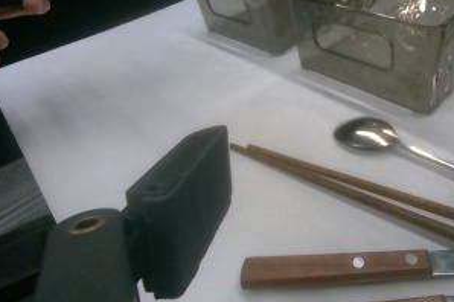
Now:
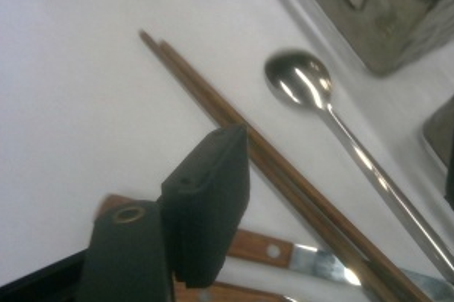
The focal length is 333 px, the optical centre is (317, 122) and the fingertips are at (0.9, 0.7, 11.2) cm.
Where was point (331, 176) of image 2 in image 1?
[428, 191]
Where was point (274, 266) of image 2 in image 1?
[418, 275]
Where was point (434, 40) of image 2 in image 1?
out of view
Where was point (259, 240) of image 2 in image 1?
[395, 254]
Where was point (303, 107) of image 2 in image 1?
[378, 152]
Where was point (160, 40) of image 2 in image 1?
[247, 144]
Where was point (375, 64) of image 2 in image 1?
[419, 107]
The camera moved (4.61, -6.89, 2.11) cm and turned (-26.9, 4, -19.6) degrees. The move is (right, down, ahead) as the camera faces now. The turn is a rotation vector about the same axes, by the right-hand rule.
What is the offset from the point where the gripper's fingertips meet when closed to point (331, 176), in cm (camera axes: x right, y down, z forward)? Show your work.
In image 1: (428, 191)
Lens distortion: small
Without the rotation = (428, 191) rotated by (26.9, -4, 19.6) degrees = (400, 64)
Disparity in y = 64 - 176 = -112 px
Pixels from centre = 64 - 122 = -58 px
Depth = (focal length * move down - pixels from centre * move ahead) / disparity = (333 * (-6.89) - (-58) * 2.11) / (-112) = (-2294.37 - (-122.38)) / (-112) = -2171.99 / (-112) = 19.4 cm
Right of the camera = (x - centre x) * depth / focal length = (331 - 317) * 19.4 / 333 = 0.8 cm
Down from the camera = (y - centre y) * depth / focal length = (176 - 122) * 19.4 / 333 = 3.1 cm
From the fingertips = (right, down, depth) - fingertips = (0.8, 3.1, 19.4) - (0.9, 0.7, 11.2) = (-0.1, 2.4, 8.2) cm
Between the fingers? no
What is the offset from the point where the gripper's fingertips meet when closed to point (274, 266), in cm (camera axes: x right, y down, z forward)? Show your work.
In image 1: (418, 275)
Lens distortion: small
Without the rotation = (418, 275) rotated by (26.9, -4, 19.6) degrees = (359, 129)
Disparity in y = 129 - 266 = -137 px
Pixels from centre = 129 - 122 = 7 px
Depth = (focal length * move down - pixels from centre * move ahead) / disparity = (333 * (-6.89) - 7 * 2.11) / (-137) = (-2294.37 - 14.77) / (-137) = -2309.14 / (-137) = 16.9 cm
Right of the camera = (x - centre x) * depth / focal length = (274 - 317) * 16.9 / 333 = -2.2 cm
Down from the camera = (y - centre y) * depth / focal length = (266 - 122) * 16.9 / 333 = 7.3 cm
From the fingertips = (right, down, depth) - fingertips = (-2.2, 7.3, 16.9) - (0.9, 0.7, 11.2) = (-3.1, 6.6, 5.7) cm
Between the fingers? no
